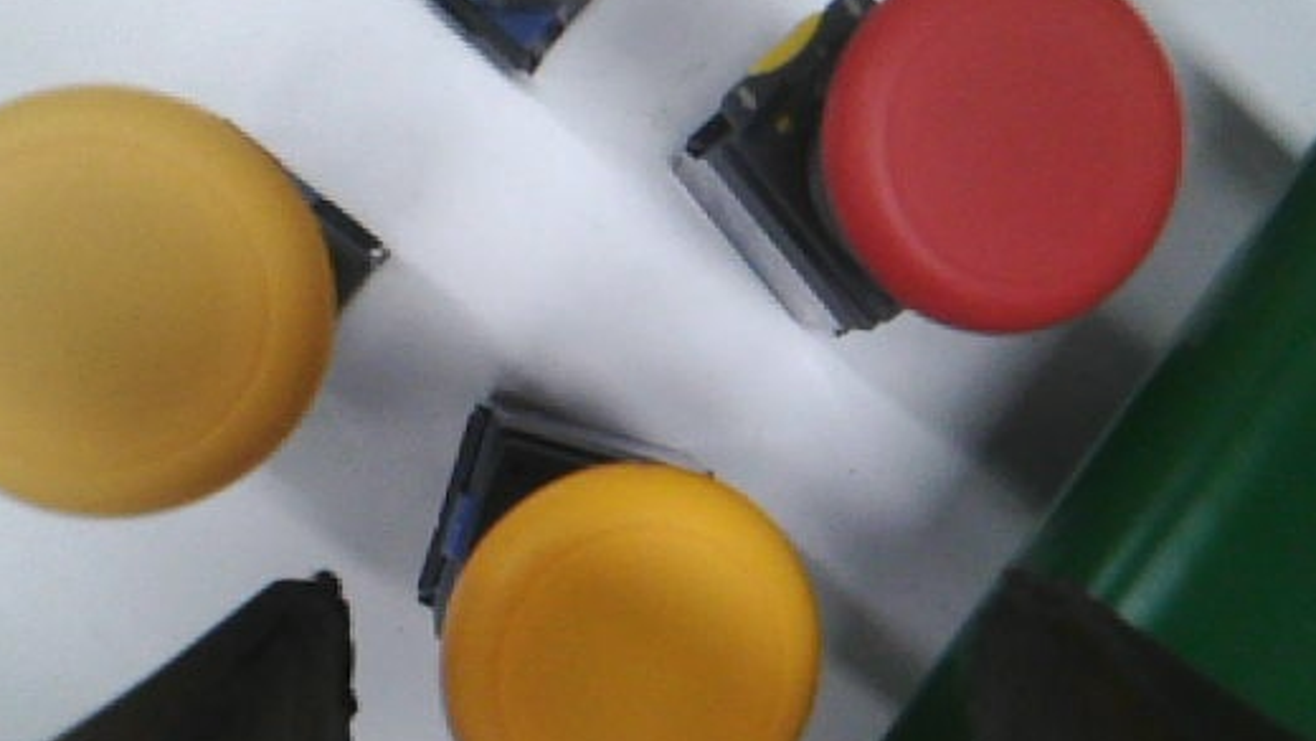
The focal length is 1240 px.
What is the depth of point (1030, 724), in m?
0.111
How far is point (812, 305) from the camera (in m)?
0.183
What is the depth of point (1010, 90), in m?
0.125
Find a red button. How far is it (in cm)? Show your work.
Position in the image: (1002, 133)
Endpoints: (872, 271), (1132, 10)
Size in the image = √((1132 − 872)² + (271 − 10)²) = 368 px
Physical size ≈ 3.7 cm
Depth = focal length × physical size / size in the image = 1240 × 3.7 / 368 = 12.5 cm
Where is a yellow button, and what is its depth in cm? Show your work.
Position in the image: (630, 633)
Endpoints: (445, 657), (817, 657)
Size in the image = 817 − 445 = 372 px
Physical size ≈ 3.7 cm
Depth = focal length × physical size / size in the image = 1240 × 3.7 / 372 = 12.3 cm
